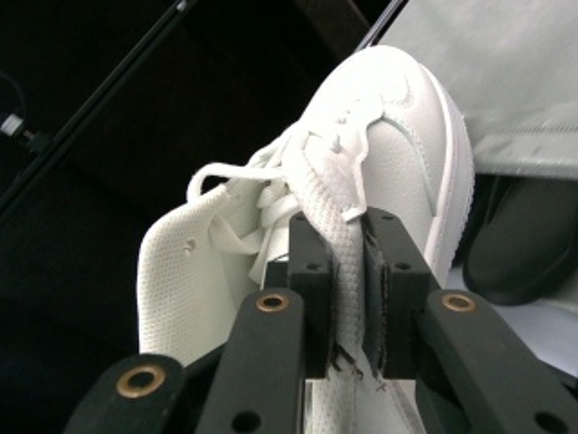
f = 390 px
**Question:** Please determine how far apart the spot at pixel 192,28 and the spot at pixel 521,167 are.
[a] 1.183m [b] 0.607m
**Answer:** [a] 1.183m

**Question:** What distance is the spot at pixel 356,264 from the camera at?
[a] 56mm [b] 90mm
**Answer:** [b] 90mm

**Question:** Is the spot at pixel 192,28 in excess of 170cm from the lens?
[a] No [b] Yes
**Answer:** [a] No

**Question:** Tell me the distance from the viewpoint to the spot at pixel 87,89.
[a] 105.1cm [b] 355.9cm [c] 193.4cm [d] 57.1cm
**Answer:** [a] 105.1cm

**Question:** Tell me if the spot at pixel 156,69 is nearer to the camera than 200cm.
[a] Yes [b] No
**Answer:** [a] Yes

